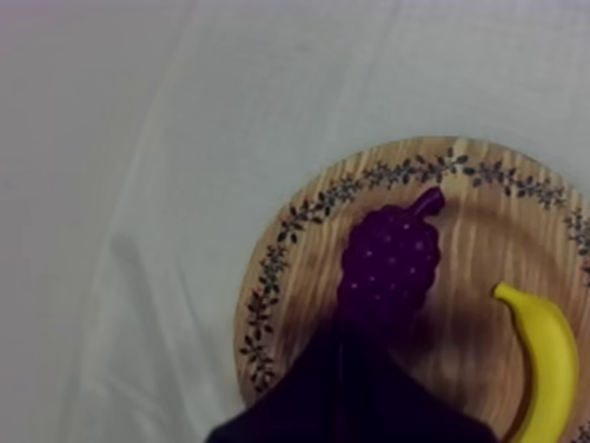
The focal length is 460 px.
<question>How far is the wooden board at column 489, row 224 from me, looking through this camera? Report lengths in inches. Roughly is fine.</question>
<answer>About 13 inches.</answer>
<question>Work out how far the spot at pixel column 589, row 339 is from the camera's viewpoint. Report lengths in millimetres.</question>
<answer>About 283 millimetres.</answer>
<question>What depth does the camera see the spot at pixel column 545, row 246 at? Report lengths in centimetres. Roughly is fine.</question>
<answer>About 31 centimetres.</answer>
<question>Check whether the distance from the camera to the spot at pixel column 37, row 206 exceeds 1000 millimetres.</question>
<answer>No.</answer>
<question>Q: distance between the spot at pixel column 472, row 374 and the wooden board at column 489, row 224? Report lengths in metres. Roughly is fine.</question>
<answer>About 0.12 metres.</answer>
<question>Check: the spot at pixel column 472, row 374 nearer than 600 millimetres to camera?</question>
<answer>Yes.</answer>
